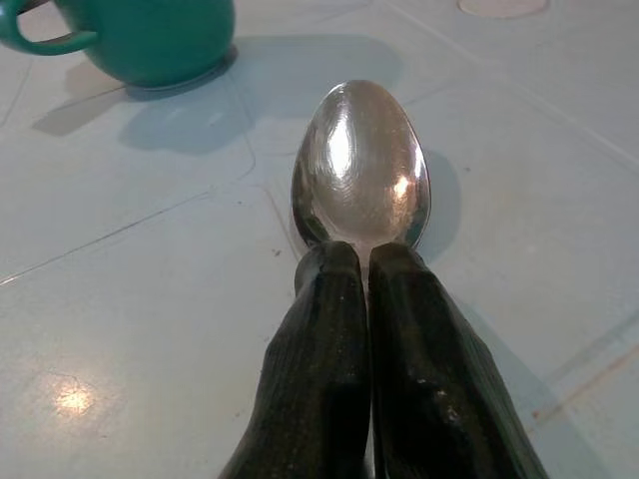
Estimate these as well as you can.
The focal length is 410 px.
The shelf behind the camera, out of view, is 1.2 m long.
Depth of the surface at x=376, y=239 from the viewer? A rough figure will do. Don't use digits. One hundred eighteen millimetres.
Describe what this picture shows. Two dark gripper fingers are at a shiny metal spoon on a pale, glossy surface, with part of a green mug at the upper left.
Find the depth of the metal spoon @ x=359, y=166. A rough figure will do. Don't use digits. One hundred nineteen millimetres.
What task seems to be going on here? Picking up a spoon
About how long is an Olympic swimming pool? An Olympic swimming pool is 50 metres long.
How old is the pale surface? Can't tell from the photo
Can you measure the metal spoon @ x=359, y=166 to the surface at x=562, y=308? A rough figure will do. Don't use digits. Sixty-six millimetres.
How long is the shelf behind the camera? 1.2 m
